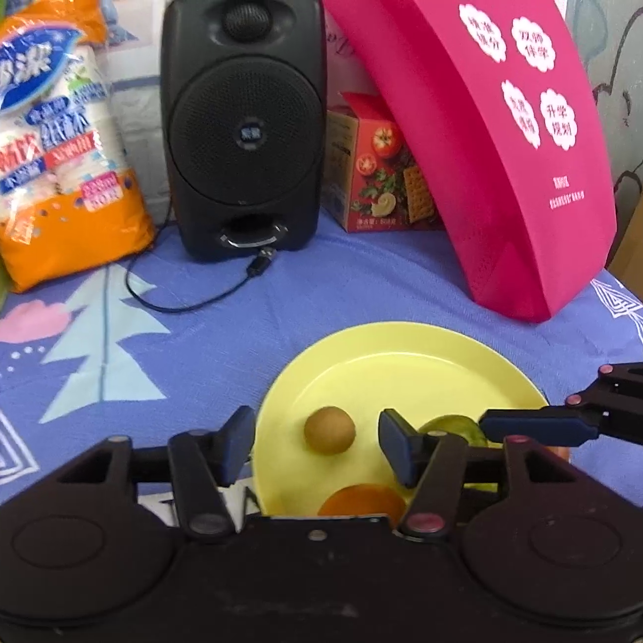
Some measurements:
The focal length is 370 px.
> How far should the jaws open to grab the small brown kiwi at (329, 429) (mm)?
27 mm
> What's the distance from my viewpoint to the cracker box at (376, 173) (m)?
0.316 m
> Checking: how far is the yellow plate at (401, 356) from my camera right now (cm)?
24.3 cm
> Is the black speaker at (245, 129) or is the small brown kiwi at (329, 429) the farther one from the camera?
The black speaker
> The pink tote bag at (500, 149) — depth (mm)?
224 mm
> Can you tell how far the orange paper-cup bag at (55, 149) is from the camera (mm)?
215 mm
